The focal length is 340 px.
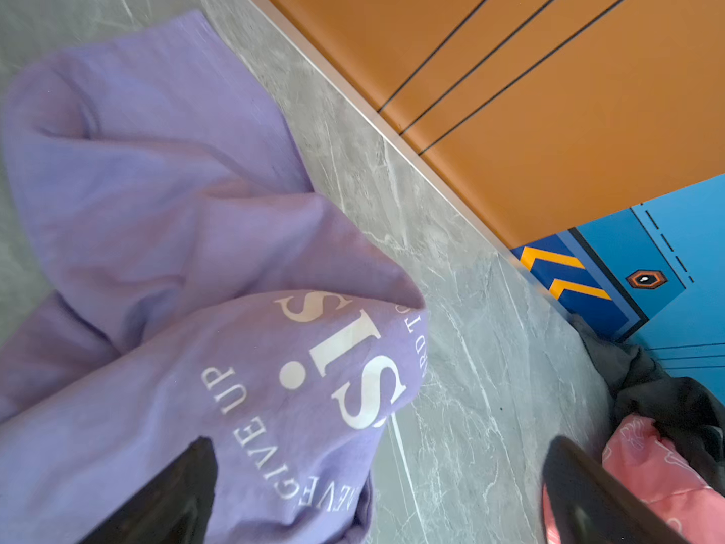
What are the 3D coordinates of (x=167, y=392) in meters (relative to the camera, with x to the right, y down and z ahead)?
(-0.078, 0.045, 0.144)

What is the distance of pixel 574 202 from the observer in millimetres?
403

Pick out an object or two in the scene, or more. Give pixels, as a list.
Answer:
- cloth (174, 202)

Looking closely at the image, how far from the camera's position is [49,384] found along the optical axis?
0.17m

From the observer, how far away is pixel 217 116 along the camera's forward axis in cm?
27.6

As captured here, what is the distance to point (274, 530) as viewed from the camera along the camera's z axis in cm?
15.7

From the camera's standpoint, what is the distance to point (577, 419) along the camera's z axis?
1.535ft

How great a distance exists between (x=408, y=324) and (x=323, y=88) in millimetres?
273

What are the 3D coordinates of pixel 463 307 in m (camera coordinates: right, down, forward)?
(0.117, 0.038, 0.386)

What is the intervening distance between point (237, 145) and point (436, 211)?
0.737 ft

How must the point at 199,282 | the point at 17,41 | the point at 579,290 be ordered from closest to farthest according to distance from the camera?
the point at 199,282
the point at 17,41
the point at 579,290

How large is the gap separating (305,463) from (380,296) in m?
0.08

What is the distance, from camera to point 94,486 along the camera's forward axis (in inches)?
5.78

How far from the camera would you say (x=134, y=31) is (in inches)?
10.11

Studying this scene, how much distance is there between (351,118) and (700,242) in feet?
1.43

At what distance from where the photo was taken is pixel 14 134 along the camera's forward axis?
19.3 centimetres

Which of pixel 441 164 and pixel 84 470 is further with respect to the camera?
pixel 441 164

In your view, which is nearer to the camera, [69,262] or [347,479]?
[347,479]
